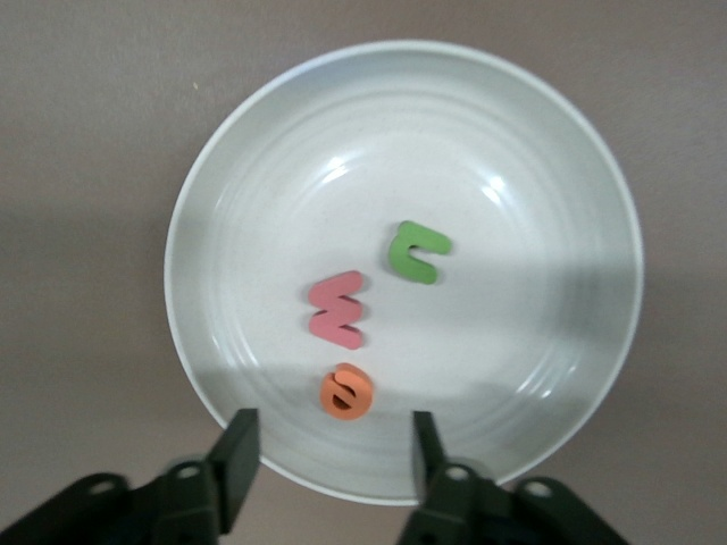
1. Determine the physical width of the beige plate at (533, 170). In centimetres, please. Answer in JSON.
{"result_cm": 20}
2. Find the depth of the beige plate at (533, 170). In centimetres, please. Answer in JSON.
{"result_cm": 18}
